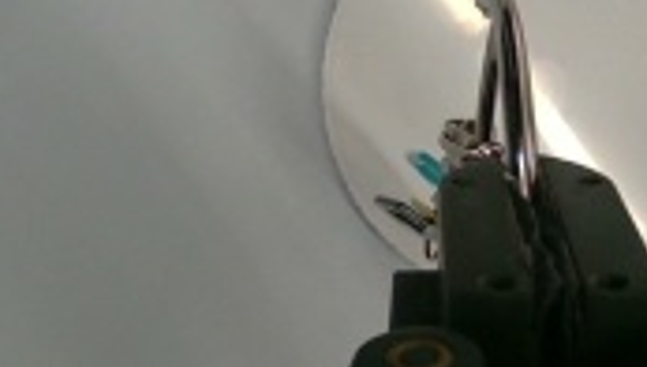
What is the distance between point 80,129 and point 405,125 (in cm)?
12.8

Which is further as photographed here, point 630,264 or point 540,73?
point 540,73

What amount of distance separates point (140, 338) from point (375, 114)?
12.9cm

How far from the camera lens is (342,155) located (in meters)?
0.316

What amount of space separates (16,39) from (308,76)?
113 millimetres

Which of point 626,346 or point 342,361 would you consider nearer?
point 626,346

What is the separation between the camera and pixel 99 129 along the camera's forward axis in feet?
1.102

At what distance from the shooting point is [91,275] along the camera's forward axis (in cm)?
33.7

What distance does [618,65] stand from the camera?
0.307 metres

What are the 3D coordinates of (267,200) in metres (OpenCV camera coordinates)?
(-0.021, 0.007, 0.331)

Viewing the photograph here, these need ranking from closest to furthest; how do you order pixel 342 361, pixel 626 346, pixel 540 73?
pixel 626 346 < pixel 540 73 < pixel 342 361

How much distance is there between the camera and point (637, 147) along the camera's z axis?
307mm

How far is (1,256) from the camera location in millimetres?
340

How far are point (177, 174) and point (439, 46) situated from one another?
0.376 ft

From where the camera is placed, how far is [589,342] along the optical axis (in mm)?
77

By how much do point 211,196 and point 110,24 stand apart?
0.255ft

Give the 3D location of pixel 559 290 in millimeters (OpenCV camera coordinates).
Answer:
(25, 11, 85)

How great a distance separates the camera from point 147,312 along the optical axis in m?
0.336

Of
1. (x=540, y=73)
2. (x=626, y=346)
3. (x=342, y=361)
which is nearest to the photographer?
(x=626, y=346)

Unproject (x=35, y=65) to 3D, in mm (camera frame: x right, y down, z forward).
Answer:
(-110, -46, 337)

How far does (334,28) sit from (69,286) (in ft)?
0.477

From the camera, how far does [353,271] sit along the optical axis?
12.98 inches

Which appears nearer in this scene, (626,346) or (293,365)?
(626,346)
